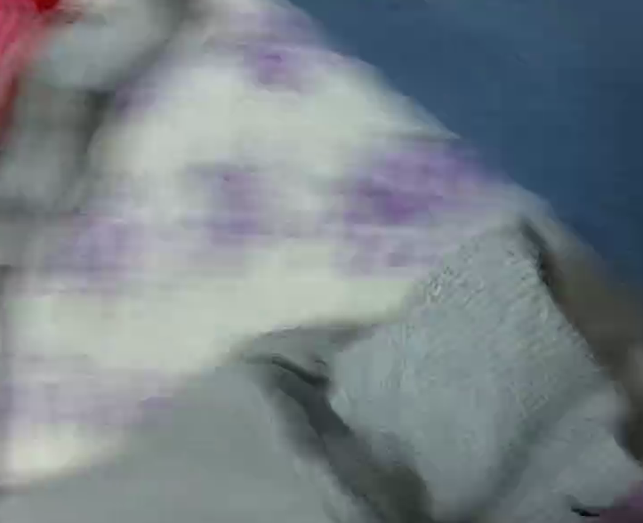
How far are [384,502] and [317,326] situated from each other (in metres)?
0.069

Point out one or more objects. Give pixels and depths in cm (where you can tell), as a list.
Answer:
- dark blue cloth (636, 92)
- pants (485, 385): 11.0 cm

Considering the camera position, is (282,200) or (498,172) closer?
(498,172)

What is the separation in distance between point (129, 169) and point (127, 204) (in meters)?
0.019

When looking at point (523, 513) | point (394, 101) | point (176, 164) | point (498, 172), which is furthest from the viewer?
point (176, 164)

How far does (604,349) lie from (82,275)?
266mm

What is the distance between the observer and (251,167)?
21.0 cm

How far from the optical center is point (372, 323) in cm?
16.4

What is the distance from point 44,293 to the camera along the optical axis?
0.321 m

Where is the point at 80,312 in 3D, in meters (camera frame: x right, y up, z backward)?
(-0.136, -0.020, -0.286)

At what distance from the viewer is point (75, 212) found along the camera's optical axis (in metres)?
0.305

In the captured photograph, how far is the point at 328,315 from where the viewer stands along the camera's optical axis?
175 mm

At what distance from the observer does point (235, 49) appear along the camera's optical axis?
232 mm

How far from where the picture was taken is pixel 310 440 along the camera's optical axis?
13.1 cm

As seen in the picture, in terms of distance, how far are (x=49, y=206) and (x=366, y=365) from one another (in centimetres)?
28.5

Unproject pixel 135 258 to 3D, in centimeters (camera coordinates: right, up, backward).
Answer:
(-9.0, 0.5, -25.5)

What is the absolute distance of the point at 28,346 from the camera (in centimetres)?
33.0

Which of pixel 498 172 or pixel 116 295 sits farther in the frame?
pixel 116 295
